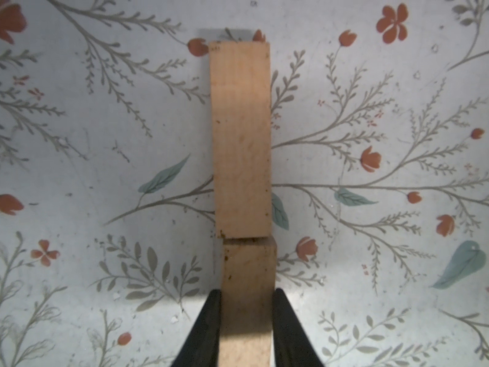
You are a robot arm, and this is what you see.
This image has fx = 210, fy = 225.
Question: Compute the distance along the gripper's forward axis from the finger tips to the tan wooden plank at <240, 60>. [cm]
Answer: Estimated 2.9 cm.

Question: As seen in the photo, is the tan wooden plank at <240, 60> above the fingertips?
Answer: Yep.

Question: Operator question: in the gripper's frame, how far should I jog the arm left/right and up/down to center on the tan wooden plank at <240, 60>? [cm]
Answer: You'd move 0.2 cm to the left and 9.1 cm up.

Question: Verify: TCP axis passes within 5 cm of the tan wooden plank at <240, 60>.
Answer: Nope

